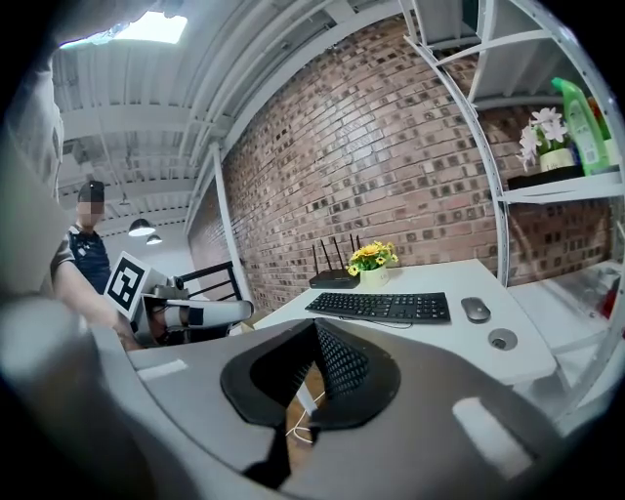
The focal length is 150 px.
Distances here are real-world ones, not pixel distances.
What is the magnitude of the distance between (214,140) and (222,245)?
161.7 centimetres

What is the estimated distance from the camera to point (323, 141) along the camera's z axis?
80.1cm

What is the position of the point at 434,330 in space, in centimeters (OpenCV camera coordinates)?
(27.4, 19.0, 25.2)

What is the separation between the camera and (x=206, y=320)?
13.1cm

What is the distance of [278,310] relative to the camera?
0.59 metres

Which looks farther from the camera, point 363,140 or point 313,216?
point 313,216

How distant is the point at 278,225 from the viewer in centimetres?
121.4

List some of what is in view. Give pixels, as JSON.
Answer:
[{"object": "mouse", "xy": [476, 309]}]

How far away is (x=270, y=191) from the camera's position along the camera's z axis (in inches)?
46.94

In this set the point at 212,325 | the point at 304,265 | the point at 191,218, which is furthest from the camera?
the point at 191,218

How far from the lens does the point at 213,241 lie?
8.126ft

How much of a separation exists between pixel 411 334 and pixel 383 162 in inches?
29.05

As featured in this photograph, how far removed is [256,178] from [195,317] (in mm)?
1443

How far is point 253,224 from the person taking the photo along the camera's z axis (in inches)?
57.65

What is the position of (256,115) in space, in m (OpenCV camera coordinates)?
(-0.576, -1.319, 1.121)

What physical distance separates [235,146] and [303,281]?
1.73 metres

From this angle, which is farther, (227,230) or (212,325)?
(227,230)

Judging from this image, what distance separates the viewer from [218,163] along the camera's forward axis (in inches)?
58.22
